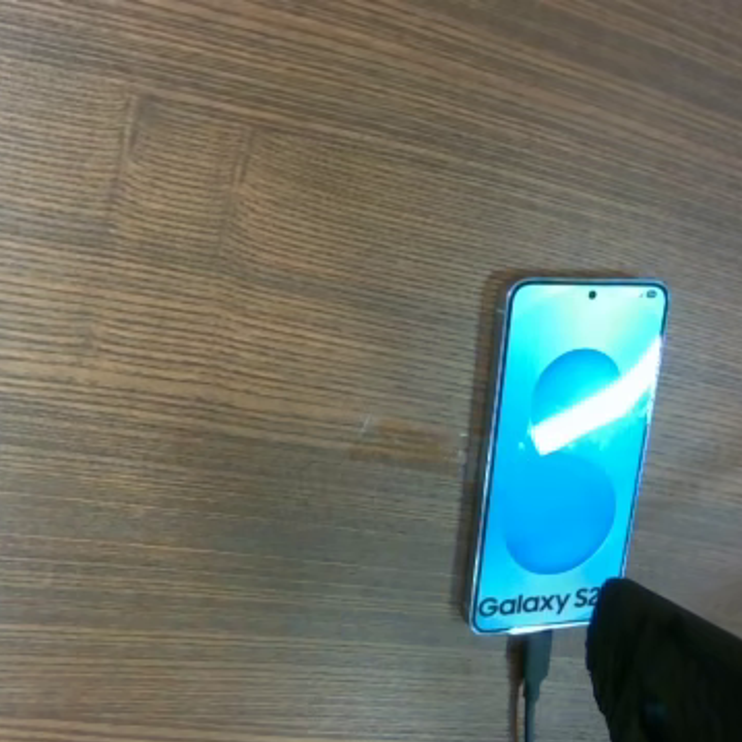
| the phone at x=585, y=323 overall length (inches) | 6 |
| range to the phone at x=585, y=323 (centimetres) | 25 |
